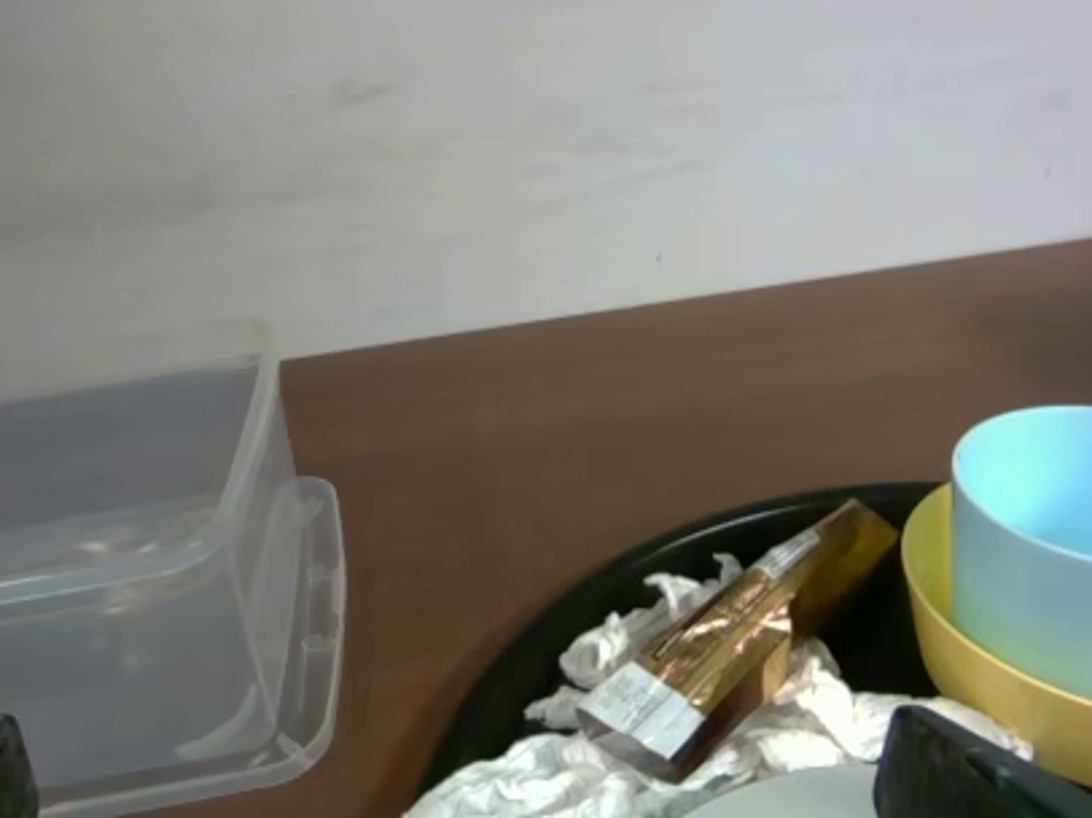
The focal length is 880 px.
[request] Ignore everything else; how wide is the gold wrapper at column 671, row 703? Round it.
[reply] 3 cm.
